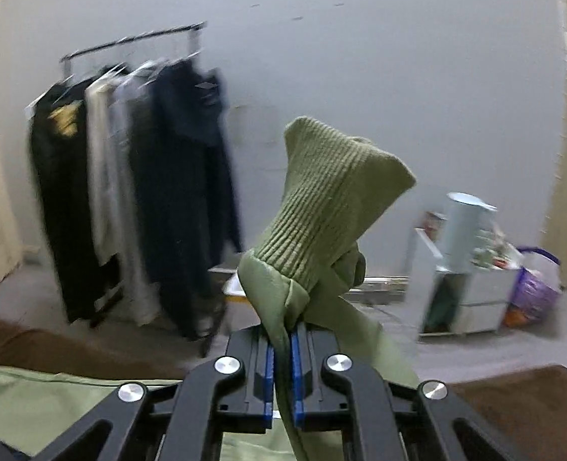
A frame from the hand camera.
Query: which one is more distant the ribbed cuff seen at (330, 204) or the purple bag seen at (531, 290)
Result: The purple bag.
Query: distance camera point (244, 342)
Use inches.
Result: Roughly 4 in.
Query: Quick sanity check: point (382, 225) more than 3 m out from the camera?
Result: No.
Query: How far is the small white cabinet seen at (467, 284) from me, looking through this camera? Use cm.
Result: Roughly 103 cm.
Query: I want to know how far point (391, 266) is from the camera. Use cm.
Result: Roughly 134 cm.
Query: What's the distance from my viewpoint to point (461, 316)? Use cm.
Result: Roughly 108 cm.
